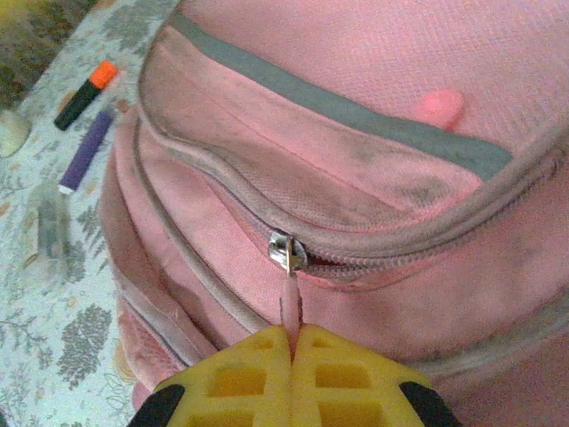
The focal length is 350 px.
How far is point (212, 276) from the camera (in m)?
0.135
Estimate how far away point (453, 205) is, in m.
0.093
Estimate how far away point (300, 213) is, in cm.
10.3
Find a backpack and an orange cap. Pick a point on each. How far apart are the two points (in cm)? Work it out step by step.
Backpack: pixel (439, 199), depth: about 9.5 cm
Orange cap: pixel (105, 71), depth: about 42.8 cm
Gap in the image plane: about 31.9 cm
Depth gap = 42.8 - 9.5 = 33.3 cm
Distance = sqrt(gap in the image plane^2 + depth gap^2) = sqrt(31.9^2 + 33.3^2) = 46.1 cm
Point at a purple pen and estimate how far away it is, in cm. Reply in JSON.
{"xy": [69, 182], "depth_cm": 36.6}
